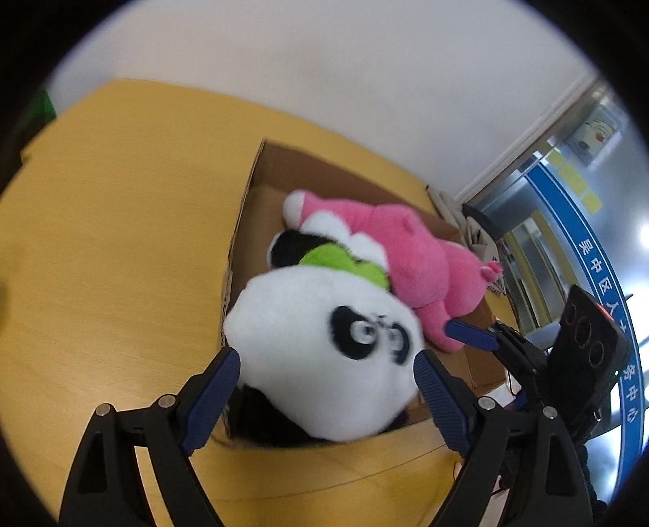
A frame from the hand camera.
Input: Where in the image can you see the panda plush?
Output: <316, 357>
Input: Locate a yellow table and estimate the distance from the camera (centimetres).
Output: <122, 223>, 22.4 cm
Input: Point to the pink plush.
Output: <418, 260>
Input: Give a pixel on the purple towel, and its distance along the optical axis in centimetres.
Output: I can't tell, because I don't see any purple towel.
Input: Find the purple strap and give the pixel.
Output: The camera can't see the purple strap from here.
